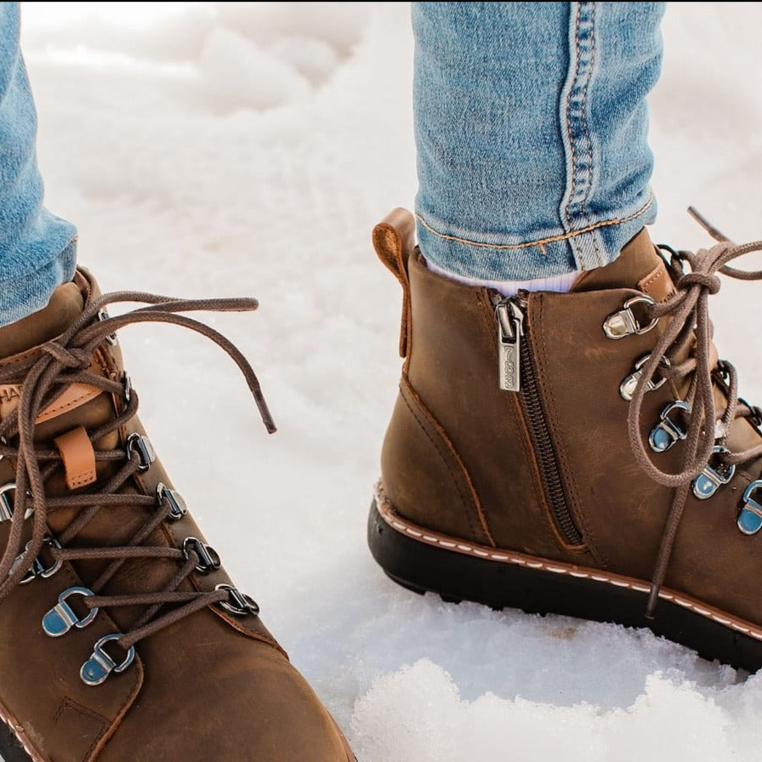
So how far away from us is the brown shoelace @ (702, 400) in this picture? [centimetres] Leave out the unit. 69.8
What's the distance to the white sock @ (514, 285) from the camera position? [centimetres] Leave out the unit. 69.0
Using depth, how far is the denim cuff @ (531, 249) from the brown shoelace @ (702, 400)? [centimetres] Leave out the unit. 9.9
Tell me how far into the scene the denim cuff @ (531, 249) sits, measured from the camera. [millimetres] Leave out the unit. 672
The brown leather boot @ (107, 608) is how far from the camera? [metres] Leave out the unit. 0.670
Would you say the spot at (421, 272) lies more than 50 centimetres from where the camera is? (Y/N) Y.
